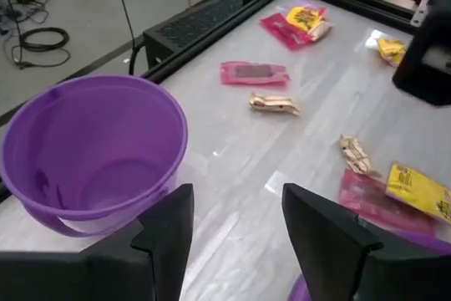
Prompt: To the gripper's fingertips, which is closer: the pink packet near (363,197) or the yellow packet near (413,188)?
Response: pink packet

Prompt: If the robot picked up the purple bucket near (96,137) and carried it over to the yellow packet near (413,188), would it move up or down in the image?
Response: down

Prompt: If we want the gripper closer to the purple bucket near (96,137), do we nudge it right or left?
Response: left

